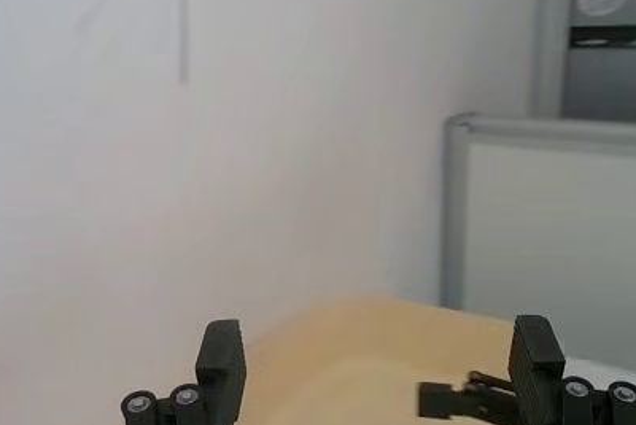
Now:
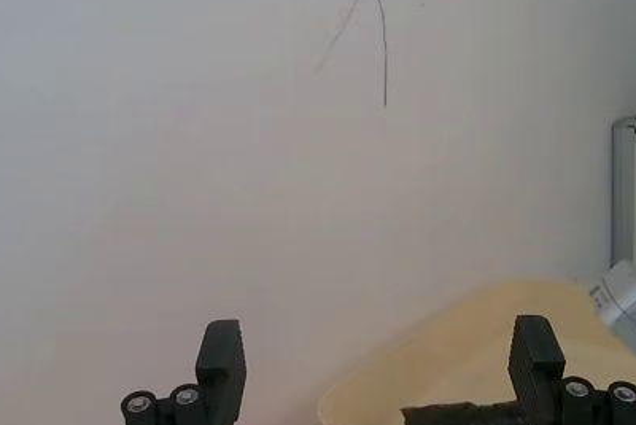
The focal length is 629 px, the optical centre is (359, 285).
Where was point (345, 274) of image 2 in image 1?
[133, 305]
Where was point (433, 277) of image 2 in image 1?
[250, 301]
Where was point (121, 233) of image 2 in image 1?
out of view
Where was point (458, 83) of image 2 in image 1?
[281, 62]
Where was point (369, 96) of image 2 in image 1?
[162, 69]
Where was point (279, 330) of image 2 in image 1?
[31, 391]
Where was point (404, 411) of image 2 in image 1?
out of view
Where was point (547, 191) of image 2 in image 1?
[382, 194]
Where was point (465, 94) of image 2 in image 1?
[289, 77]
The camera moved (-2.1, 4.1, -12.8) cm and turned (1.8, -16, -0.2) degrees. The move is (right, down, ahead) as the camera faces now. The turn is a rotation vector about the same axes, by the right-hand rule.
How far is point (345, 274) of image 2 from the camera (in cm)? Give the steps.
In image 1: (133, 305)
Lens distortion: small
Corrected for the turn = (133, 305) rotated by (-1.8, 16, 0.2) degrees = (317, 323)
Disparity in y = 323 - 274 = 49 px
Pixels from centre = 323 - 285 = 38 px
Depth = (focal length * move down - pixels from centre * move ahead) / disparity = (629 * 4.1 - 38 * (-12.8)) / 49 = (2578.9 - (-486.4)) / 49 = 3065.3 / 49 = 62.6 cm
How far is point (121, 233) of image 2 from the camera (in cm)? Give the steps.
In image 1: out of view, so can't triangulate
Depth by eye ~ 44.8 cm
